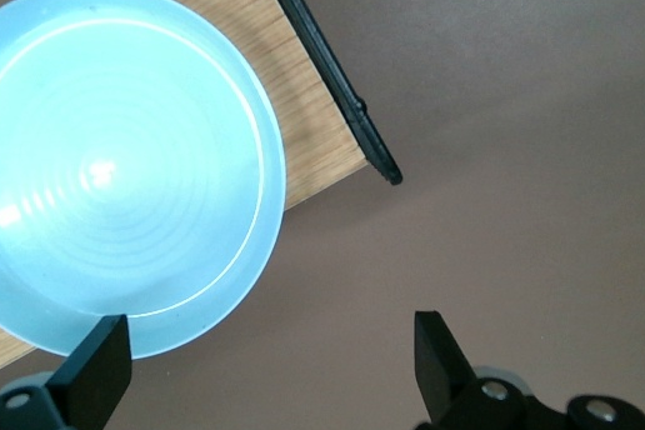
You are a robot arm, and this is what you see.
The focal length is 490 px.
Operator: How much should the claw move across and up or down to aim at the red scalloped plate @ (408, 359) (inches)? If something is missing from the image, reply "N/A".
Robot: N/A
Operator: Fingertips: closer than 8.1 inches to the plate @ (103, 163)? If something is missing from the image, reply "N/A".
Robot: yes
